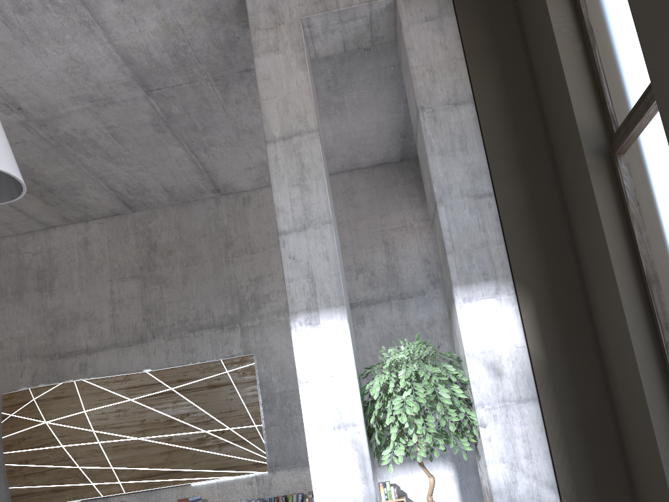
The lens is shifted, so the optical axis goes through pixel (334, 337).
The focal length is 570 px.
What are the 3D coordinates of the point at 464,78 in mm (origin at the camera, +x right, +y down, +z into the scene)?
(948, -1885, 4168)

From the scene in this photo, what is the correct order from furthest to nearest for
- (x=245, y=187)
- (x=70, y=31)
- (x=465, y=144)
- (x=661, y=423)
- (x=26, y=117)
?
(x=245, y=187)
(x=26, y=117)
(x=70, y=31)
(x=465, y=144)
(x=661, y=423)

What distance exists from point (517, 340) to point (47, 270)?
6.82 meters

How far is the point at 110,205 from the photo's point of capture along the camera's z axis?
775cm

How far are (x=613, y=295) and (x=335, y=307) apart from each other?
1749 mm

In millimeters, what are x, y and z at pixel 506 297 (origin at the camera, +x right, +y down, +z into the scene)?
(1161, -267, 3864)

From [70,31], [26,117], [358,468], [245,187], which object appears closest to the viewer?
[358,468]

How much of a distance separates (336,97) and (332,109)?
8.8 inches

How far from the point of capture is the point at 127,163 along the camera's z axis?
677 centimetres

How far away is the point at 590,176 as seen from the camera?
342 cm

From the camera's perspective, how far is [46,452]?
24.0 ft

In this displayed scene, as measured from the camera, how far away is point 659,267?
126 inches

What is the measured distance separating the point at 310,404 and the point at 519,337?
57.8 inches

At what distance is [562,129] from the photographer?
3731 mm

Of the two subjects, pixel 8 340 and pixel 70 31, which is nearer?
pixel 70 31

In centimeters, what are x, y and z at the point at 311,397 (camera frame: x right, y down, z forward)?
(-15, 41, 390)

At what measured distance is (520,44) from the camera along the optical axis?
13.7 feet

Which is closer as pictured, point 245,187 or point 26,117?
point 26,117

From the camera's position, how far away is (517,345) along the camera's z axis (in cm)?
380

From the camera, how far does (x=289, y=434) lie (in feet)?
23.9

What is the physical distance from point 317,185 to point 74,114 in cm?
316

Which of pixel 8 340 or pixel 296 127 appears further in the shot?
pixel 8 340

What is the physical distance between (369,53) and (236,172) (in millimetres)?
2537
